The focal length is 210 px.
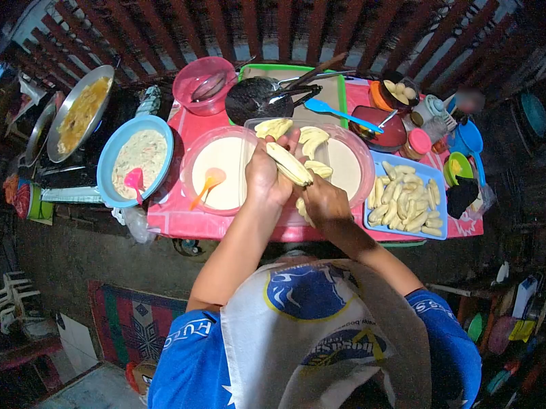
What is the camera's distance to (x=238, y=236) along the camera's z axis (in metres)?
0.280

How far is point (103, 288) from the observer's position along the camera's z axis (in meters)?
1.235

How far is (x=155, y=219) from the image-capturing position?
55.3 centimetres

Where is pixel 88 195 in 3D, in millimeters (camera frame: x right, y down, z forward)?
(-750, -35, 607)

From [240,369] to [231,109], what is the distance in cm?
65.0

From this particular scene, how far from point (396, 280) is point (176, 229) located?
564 millimetres

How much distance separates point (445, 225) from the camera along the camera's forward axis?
51.5 centimetres

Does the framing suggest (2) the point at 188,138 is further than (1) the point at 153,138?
Yes

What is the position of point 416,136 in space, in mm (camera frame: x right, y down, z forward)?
(441, -208, 514)

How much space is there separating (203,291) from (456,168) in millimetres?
900

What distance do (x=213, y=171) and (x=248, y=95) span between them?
0.286m

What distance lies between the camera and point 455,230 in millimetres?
545

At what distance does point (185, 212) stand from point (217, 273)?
33.7 centimetres

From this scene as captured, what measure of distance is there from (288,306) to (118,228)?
1.612 meters

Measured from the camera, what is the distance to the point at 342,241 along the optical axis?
30.9 centimetres

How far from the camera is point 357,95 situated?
0.641 m

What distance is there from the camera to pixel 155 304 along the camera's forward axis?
1260mm

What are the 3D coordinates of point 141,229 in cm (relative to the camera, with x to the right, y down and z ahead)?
(-42.4, 8.2, 58.2)

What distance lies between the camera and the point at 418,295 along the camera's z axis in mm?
264
